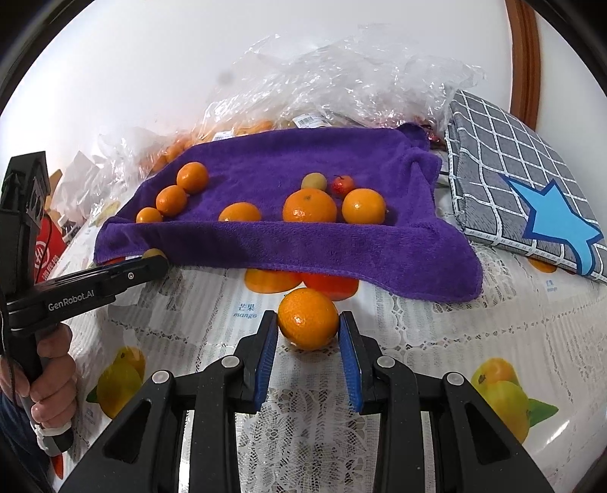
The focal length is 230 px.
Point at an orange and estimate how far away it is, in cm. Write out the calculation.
Position in the image: (308, 319)
Edge pixels: (282, 300), (334, 337)
Size in pixels = √((334 - 282)² + (337 - 300)²) = 64 px
Real size ≈ 3.2 cm
Distance from the camera = focal length · real size / size in pixels = 230 · 3.2 / 64 = 11.5 cm
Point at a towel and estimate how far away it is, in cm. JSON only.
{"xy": [288, 243], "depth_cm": 15.1}
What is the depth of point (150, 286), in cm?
17.6
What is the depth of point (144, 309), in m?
0.159
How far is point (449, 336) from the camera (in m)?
0.115
